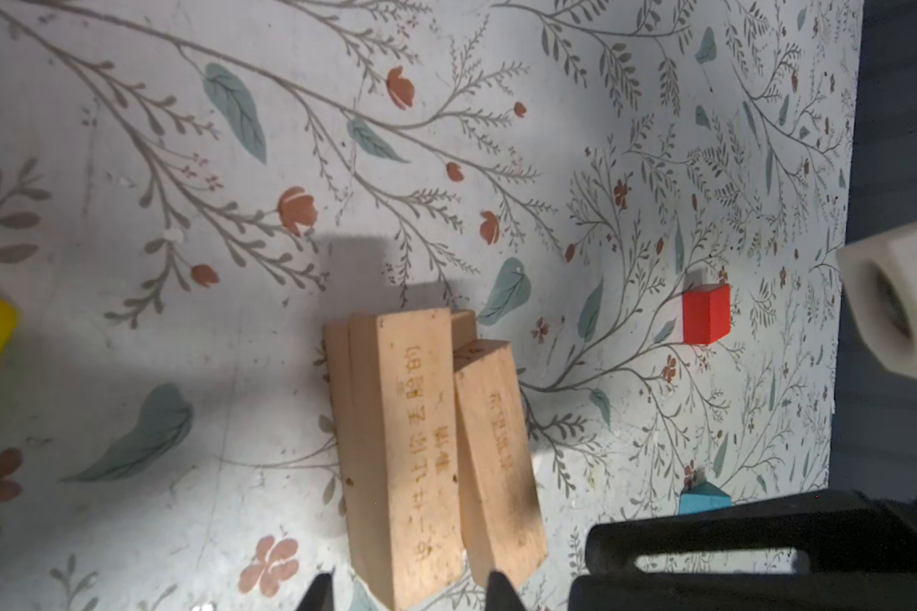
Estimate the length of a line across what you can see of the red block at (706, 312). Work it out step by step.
True size: about 3.3 cm
Edges: (706, 285), (706, 344)
Size in pixels = 344 - 285 = 59 px
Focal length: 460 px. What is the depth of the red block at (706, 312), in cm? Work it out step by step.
Distance = focal length * true size / size in pixels = 460 * 3.3 / 59 = 25.7 cm
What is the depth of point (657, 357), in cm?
26.2
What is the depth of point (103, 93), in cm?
10.1
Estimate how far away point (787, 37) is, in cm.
36.3
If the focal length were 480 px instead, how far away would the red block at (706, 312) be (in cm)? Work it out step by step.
Distance = focal length * true size / size in pixels = 480 * 3.3 / 59 = 26.8 cm
